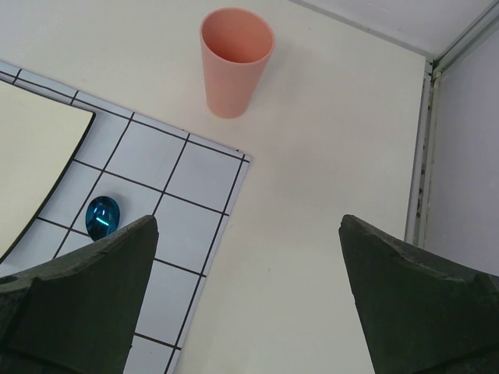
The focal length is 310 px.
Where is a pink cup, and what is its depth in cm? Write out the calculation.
Location: (238, 42)
Endpoints: (204, 64), (268, 60)
Apparent span = √((268 - 204)² + (64 - 60)²) = 64 px
Real span ≈ 7.6 cm
Depth = focal length · real span / apparent span = 310 · 7.6 / 64 = 36.8 cm
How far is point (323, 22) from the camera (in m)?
0.57
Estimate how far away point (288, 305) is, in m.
0.38
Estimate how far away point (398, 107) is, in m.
0.53
